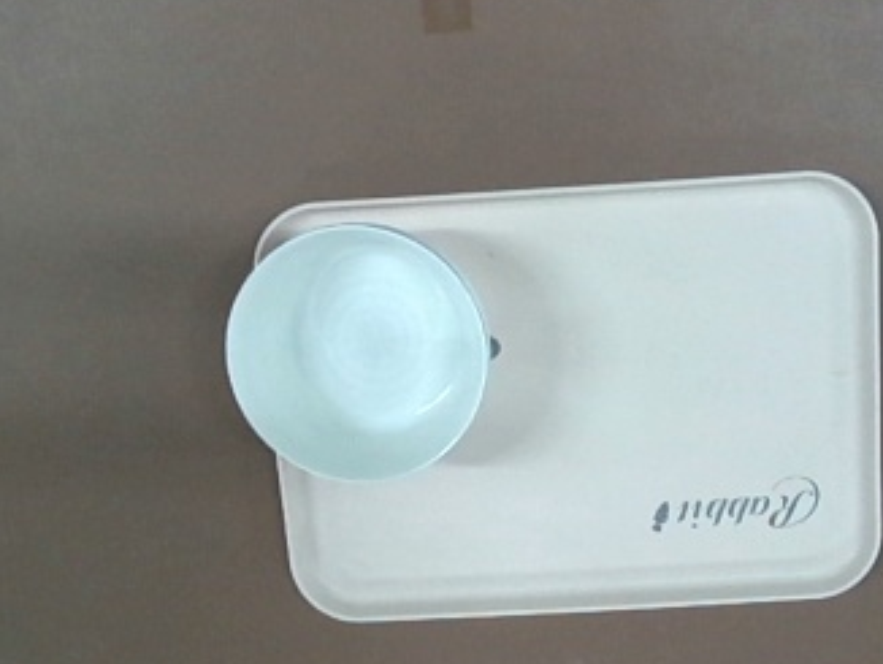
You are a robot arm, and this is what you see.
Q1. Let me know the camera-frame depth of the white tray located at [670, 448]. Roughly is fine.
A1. 54 centimeters

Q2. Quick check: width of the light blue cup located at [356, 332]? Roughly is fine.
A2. 12 centimeters

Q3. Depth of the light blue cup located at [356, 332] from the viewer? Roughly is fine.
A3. 52 centimeters

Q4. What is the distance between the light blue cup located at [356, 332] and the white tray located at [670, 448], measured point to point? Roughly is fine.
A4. 17 centimeters

